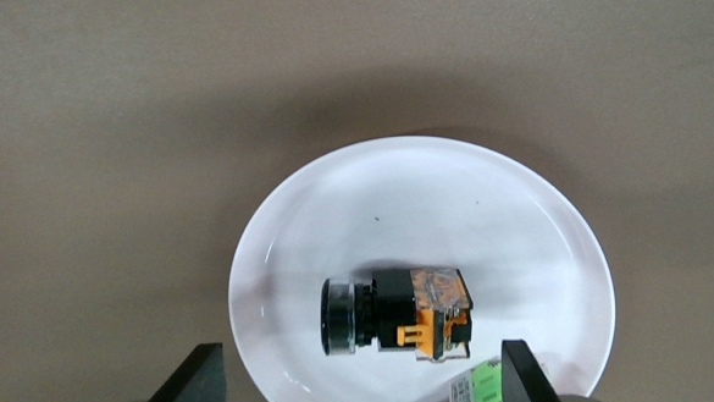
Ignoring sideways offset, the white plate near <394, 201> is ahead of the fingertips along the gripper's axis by 6.9 centimeters.
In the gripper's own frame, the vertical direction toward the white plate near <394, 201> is up.
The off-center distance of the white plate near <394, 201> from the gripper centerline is 1.2 centimeters to the right.
